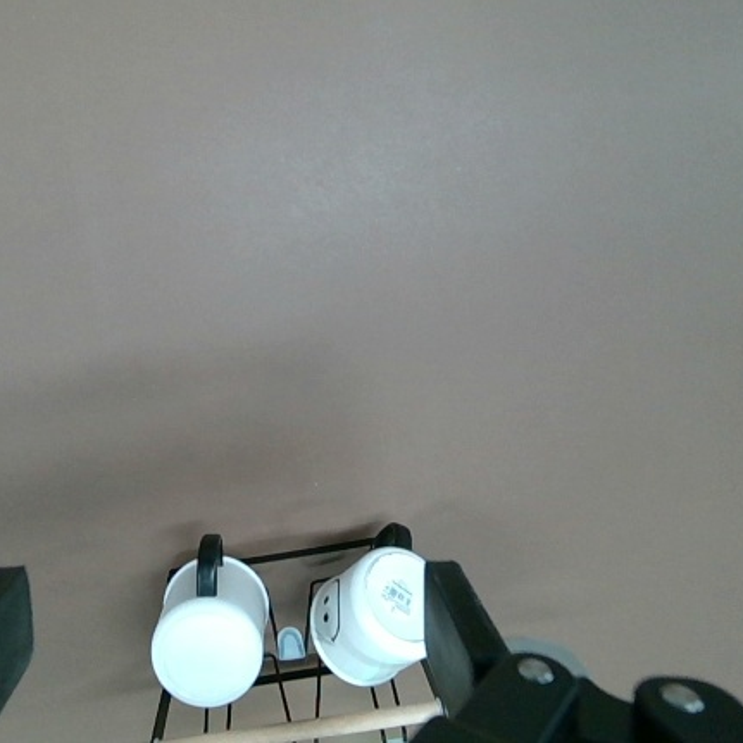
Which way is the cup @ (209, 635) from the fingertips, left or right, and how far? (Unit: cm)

left 3.5

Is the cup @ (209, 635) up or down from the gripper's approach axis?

down

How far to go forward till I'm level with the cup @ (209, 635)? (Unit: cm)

32.2

